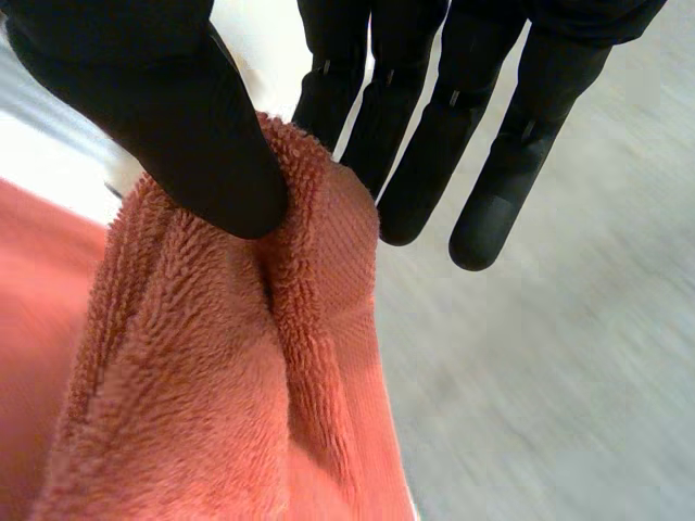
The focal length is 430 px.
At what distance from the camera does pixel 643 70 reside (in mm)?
618

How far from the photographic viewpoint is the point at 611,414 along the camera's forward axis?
0.488 m

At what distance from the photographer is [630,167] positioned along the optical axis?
1.893 feet

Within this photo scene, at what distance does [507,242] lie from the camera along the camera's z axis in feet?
2.046

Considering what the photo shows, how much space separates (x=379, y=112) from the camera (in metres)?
0.142

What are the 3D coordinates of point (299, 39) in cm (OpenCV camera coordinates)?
(-7.9, -38.7, 75.8)

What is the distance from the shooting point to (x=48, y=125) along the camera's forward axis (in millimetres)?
361

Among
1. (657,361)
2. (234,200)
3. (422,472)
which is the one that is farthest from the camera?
(422,472)

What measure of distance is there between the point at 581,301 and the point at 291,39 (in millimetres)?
628

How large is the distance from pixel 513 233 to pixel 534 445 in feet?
0.937

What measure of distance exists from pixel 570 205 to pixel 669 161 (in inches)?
5.06

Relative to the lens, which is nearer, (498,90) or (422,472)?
(422,472)

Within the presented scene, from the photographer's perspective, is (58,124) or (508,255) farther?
(508,255)

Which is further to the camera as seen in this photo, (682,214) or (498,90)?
(498,90)

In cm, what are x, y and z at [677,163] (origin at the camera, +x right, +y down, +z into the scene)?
(43.3, -12.2, 55.0)

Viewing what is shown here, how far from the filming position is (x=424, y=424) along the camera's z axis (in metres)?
0.588

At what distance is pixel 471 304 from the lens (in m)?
0.616

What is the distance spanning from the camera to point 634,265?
0.532 metres

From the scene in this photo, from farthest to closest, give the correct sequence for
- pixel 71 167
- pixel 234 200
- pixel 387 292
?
pixel 387 292, pixel 71 167, pixel 234 200

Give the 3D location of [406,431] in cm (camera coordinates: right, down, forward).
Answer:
(8.8, 24.4, 59.6)

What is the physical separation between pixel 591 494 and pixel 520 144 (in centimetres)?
50.5

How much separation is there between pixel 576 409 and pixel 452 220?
31.5cm

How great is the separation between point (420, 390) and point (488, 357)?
0.346 feet
